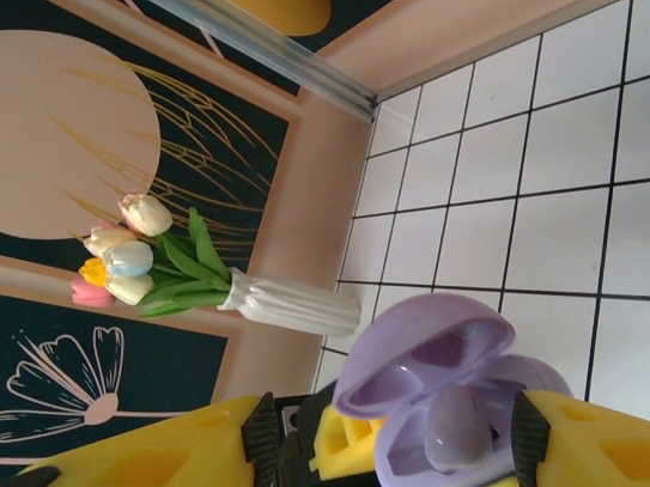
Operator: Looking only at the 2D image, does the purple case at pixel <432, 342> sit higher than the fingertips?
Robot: Yes.
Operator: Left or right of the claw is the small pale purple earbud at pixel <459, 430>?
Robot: Easy: right.
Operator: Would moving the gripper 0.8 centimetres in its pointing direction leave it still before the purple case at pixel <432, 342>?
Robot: yes
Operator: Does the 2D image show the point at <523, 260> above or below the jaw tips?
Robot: In the 2D image, the point at <523, 260> is above the jaw tips.
